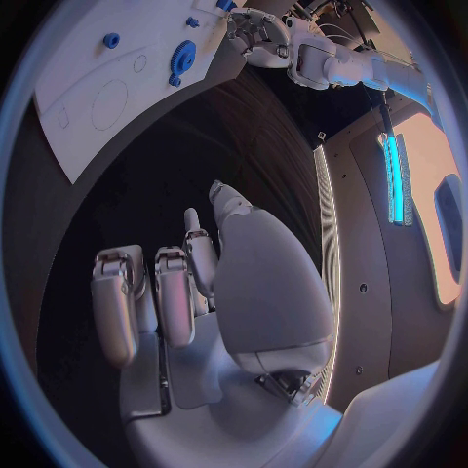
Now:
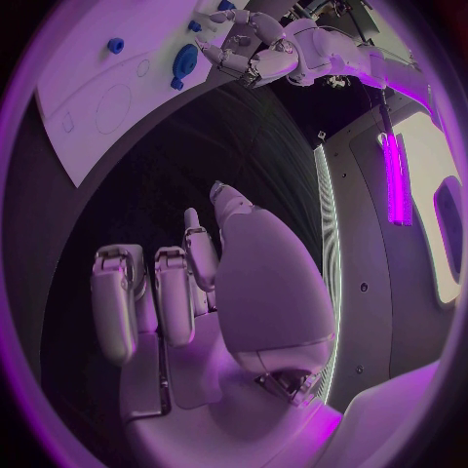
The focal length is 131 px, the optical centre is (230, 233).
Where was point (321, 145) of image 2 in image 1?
[321, 146]
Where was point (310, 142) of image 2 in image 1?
[310, 143]
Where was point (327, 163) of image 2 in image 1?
[327, 164]
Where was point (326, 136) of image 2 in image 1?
[325, 137]
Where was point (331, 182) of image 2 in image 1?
[330, 184]
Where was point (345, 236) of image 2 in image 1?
[345, 237]
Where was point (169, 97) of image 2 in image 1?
[166, 93]
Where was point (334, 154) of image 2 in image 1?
[334, 155]
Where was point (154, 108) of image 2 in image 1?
[152, 105]
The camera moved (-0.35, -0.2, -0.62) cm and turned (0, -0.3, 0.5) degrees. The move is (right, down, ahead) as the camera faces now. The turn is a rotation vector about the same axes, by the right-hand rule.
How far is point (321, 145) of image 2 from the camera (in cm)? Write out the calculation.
Same point in image 1: (321, 146)
Lens distortion: too large to triangulate
Depth ≈ 222.4 cm
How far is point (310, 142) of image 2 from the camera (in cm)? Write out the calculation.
Same point in image 1: (310, 143)
Lens distortion: too large to triangulate
Depth ≈ 229.9 cm
